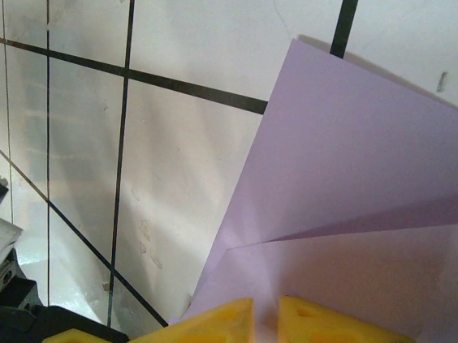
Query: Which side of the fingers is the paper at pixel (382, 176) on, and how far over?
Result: 1.0 in to the right
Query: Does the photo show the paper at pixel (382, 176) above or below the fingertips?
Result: above
